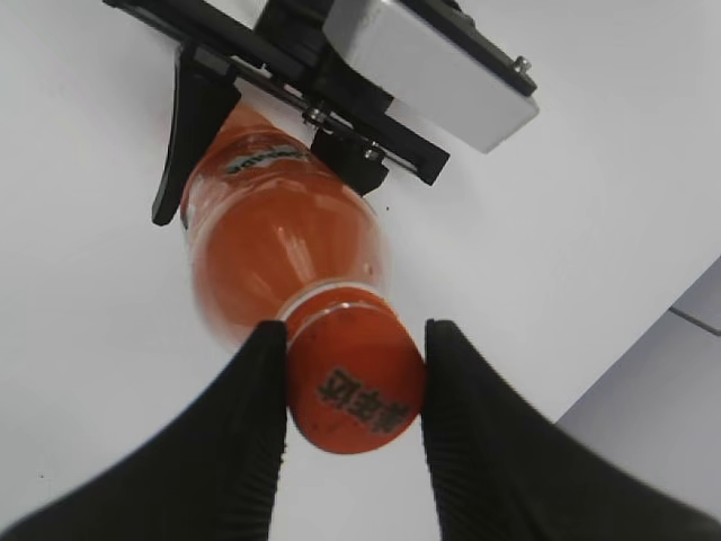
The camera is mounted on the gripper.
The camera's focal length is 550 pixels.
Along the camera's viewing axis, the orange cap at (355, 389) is 11 cm out.
